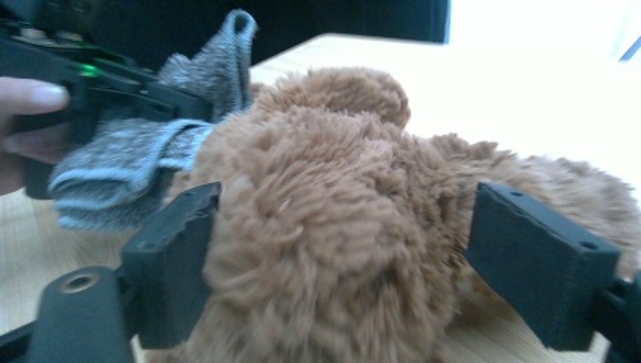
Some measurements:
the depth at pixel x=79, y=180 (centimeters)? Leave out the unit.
17.6
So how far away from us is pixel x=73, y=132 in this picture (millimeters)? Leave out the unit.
197
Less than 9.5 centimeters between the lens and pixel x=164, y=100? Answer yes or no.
no
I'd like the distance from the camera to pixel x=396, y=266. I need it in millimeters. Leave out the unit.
89
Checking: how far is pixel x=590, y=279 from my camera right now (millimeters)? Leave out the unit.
63
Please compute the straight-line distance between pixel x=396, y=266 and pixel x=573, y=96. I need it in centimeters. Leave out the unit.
32.9
